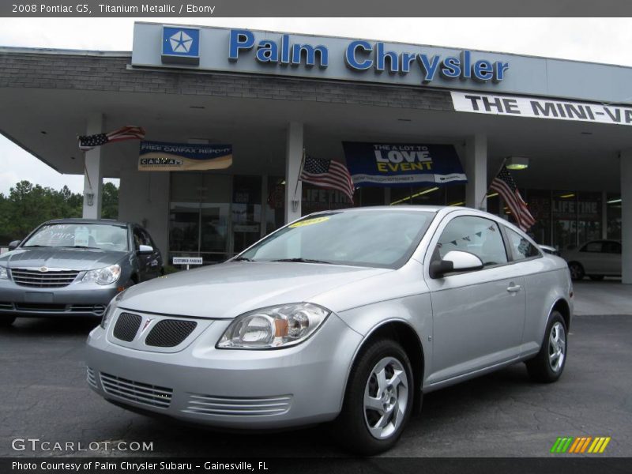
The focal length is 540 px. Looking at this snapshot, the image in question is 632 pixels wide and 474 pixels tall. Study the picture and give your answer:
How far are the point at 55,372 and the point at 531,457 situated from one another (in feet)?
14.4

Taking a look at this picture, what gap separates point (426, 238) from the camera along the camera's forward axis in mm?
4055

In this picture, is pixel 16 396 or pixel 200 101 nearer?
pixel 16 396

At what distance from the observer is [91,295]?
702 centimetres

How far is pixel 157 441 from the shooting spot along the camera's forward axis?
11.6 ft

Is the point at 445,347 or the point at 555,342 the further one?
the point at 555,342

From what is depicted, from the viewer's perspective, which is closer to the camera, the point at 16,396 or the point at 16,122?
the point at 16,396

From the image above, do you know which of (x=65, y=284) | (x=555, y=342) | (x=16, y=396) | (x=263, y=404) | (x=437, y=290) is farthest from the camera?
(x=65, y=284)

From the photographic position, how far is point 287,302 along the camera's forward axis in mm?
3061

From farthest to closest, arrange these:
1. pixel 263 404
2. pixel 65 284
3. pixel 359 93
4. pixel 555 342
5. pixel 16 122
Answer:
pixel 16 122 > pixel 359 93 > pixel 65 284 > pixel 555 342 > pixel 263 404

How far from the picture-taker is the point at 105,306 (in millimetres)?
7078

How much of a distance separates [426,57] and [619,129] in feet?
19.1

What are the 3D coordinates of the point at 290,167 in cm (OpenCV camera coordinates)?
(-70, -189, 1470)

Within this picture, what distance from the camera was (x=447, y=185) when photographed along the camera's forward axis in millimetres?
16250

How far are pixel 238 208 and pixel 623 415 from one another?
19390 mm

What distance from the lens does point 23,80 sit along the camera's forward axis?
1151 centimetres

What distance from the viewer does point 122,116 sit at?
46.9 ft

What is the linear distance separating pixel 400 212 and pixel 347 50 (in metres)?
8.99

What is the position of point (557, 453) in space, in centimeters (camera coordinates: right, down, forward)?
(157, 141, 354)

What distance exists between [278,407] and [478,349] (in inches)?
78.0

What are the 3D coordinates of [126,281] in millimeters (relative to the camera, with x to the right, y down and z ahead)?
(-2649, 625, 7605)

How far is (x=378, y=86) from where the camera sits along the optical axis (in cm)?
1271

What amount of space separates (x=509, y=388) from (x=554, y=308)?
3.02 feet
